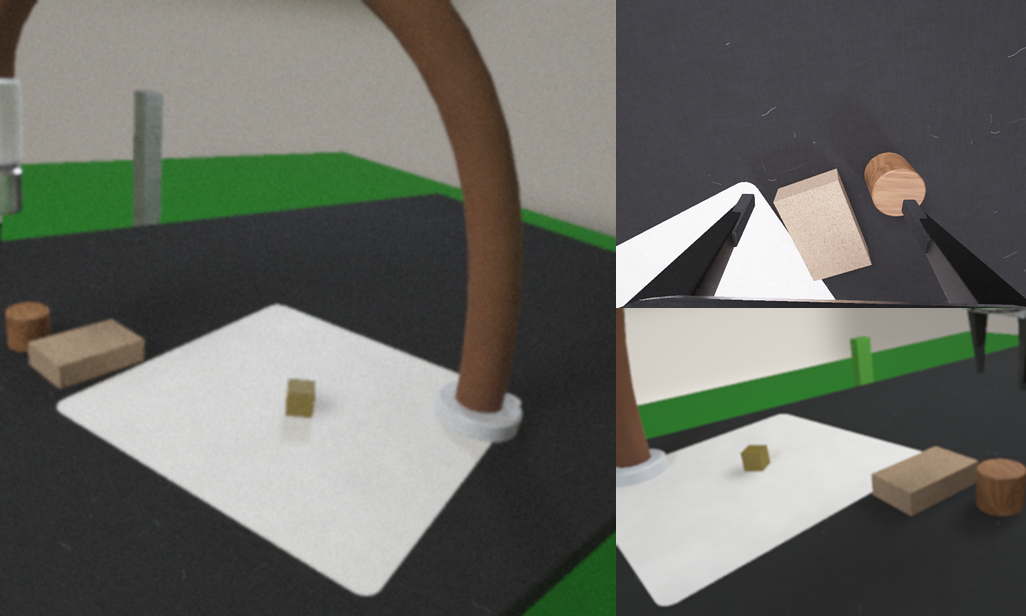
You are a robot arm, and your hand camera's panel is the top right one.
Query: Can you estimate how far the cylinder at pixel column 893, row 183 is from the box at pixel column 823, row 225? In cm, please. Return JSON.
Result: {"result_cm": 7.7}
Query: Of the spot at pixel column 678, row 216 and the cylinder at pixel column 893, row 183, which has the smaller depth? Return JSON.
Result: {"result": "cylinder at pixel column 893, row 183"}
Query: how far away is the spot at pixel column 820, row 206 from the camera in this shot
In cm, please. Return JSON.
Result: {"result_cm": 21.9}
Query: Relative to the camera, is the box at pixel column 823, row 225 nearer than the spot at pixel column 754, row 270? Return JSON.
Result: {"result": true}
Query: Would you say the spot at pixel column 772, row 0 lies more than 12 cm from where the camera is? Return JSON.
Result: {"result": true}
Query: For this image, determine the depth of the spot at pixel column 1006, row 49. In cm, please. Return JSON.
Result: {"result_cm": 19.9}
